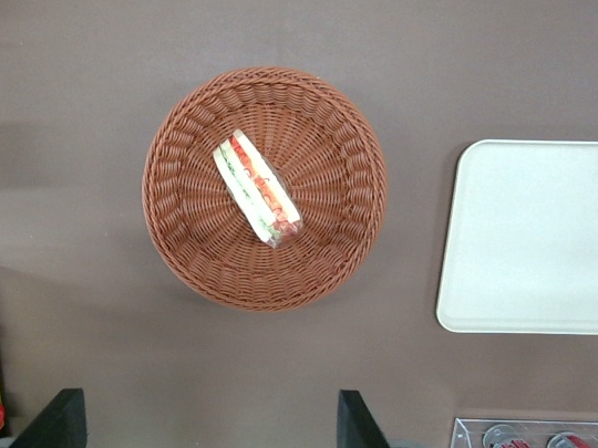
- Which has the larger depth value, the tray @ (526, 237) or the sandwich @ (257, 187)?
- The tray.
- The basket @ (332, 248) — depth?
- 56.6 centimetres.
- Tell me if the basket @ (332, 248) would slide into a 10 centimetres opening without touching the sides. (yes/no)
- No.
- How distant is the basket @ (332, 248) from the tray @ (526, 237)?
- 26.7 centimetres.
